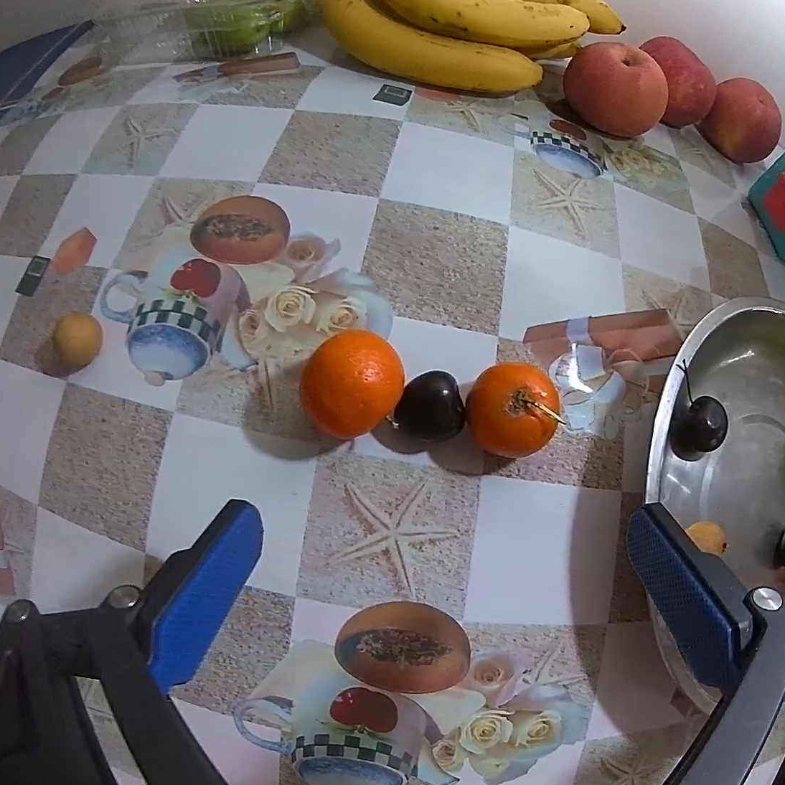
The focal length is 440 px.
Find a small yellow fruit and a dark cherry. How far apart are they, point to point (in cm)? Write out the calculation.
Small yellow fruit: pixel (77, 339), depth ≈ 14.5 cm
Dark cherry: pixel (430, 405), depth ≈ 16.5 cm
Difference in the image plane ≈ 15.9 cm
Depth difference = 16.5 - 14.5 = 2.0 cm
Total distance = √(difference in the image plane² + depth difference²) = √(15.9² + 2.0²) = 16.0 cm
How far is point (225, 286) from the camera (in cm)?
18.6
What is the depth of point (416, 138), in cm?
22.9
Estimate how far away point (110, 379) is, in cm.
16.2
